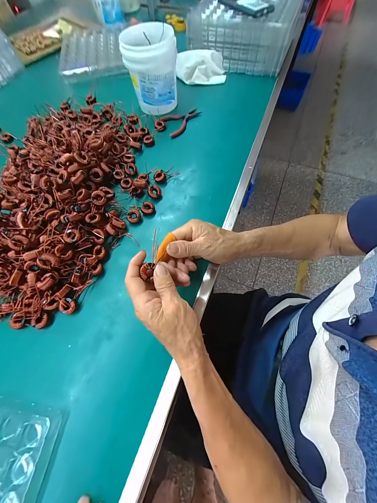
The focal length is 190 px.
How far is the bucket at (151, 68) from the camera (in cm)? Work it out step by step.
Opposite edges: (145, 22), (154, 115)
Actual size ≈ 23.3 cm
Size in the image = √((154 − 145)² + (115 − 22)²) = 93 px
Distance = focal length × actual size / size in the image = 190 × 23.3 / 93 = 47.6 cm
